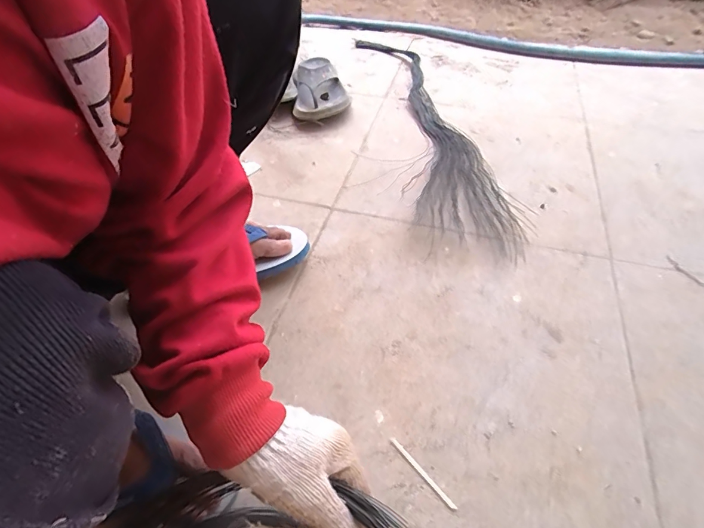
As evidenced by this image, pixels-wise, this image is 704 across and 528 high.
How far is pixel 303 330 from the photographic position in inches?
19.99

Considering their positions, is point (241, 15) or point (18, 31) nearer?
point (18, 31)

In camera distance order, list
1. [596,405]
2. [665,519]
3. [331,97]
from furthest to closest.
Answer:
[331,97], [596,405], [665,519]

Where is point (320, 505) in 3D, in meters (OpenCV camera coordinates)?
(-0.021, 0.157, 0.267)

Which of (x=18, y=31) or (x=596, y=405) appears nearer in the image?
(x=18, y=31)

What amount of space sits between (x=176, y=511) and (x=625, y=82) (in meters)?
1.22

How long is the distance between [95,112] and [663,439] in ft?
1.79

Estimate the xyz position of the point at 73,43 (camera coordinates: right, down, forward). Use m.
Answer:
(-0.112, -0.088, 0.156)

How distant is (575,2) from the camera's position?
139.7cm

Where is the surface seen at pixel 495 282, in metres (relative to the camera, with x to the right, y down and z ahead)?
(0.189, 0.024, 0.570)

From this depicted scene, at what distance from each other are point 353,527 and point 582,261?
47.7cm

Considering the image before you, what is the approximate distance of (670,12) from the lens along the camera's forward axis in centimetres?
131.0

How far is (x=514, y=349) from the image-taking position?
496mm

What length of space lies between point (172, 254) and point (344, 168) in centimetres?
49.6

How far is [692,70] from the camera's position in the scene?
3.361 ft

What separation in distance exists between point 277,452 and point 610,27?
1.62 meters

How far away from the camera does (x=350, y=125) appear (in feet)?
2.84

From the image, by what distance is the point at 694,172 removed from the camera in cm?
72.5

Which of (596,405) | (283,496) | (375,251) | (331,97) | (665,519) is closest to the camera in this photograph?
(283,496)

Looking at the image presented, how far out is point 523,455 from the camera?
41.6cm

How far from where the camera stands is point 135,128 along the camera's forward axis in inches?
8.59

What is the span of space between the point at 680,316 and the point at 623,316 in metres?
0.06
